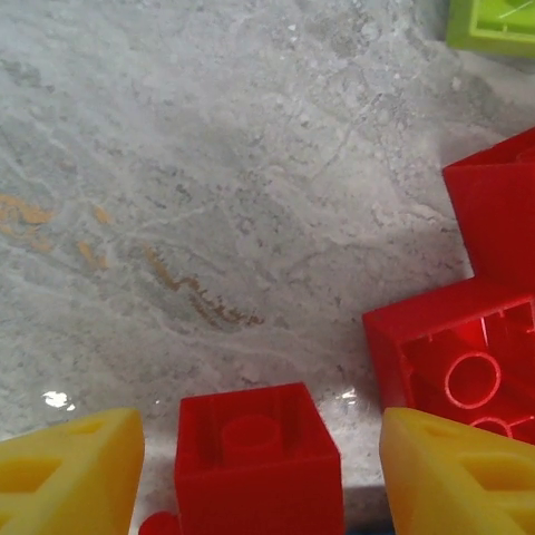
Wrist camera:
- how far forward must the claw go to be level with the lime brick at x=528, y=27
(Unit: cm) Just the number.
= 3.7
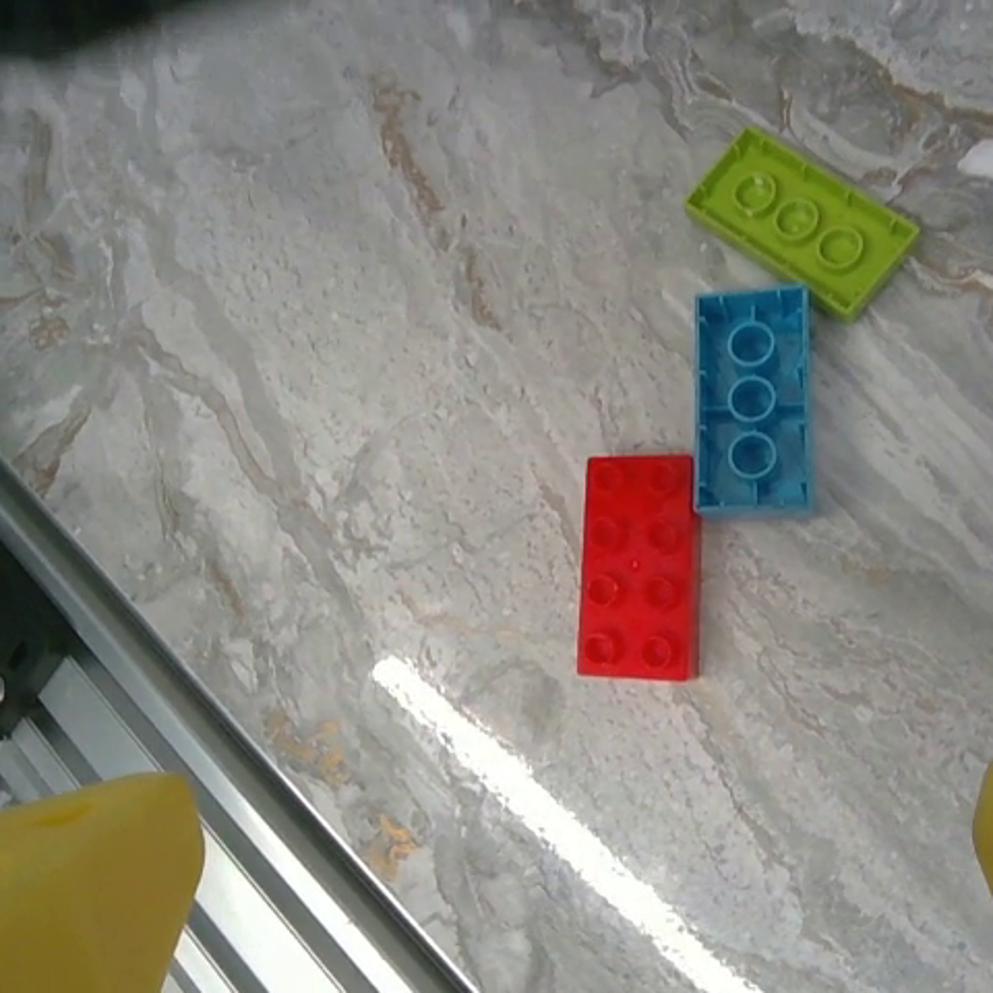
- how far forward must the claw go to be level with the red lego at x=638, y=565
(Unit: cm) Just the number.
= 12.9
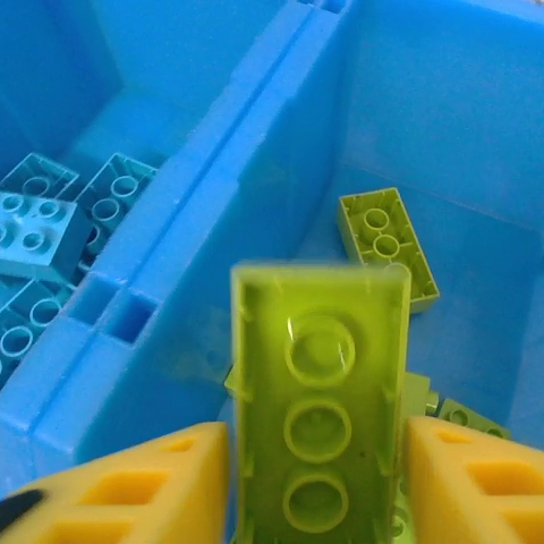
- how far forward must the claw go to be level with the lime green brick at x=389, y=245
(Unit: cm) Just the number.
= 13.6
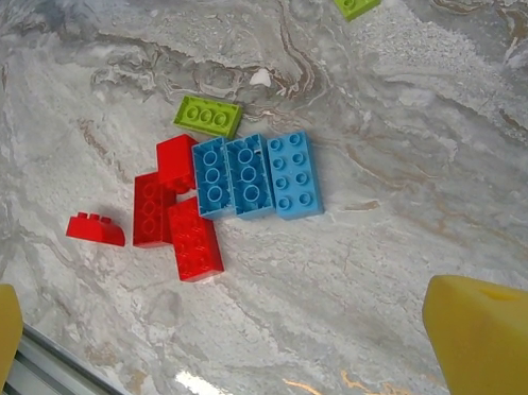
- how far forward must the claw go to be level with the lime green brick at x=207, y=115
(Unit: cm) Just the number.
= 29.2
